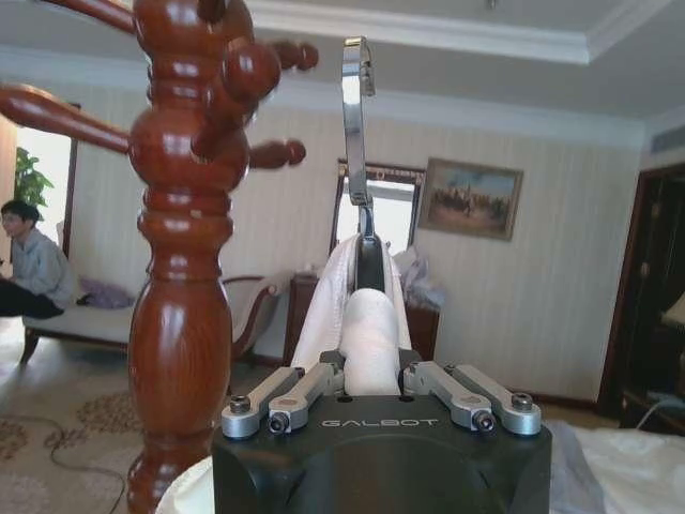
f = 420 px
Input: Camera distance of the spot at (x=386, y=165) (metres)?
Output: 3.417 m
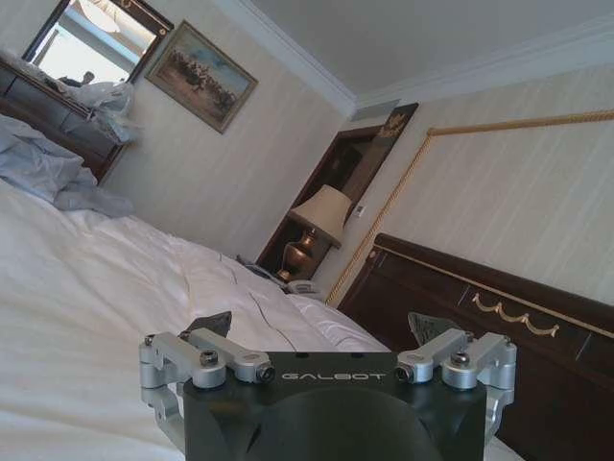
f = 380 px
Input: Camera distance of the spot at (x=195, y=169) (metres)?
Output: 3.349 m
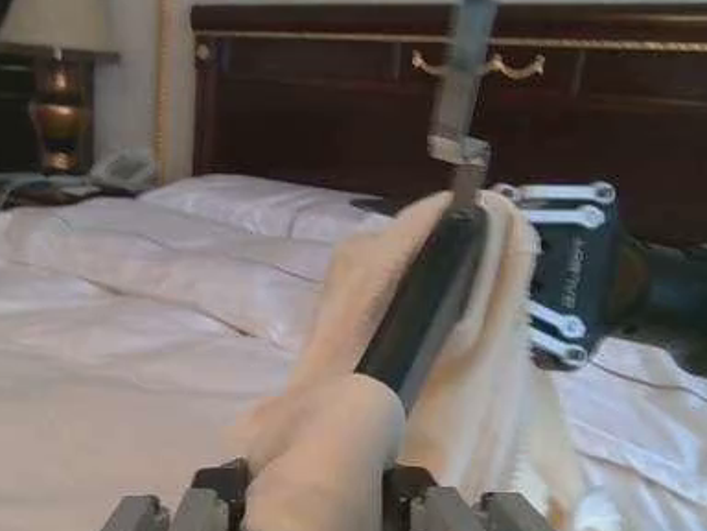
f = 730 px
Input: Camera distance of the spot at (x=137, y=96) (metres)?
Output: 2.563 m
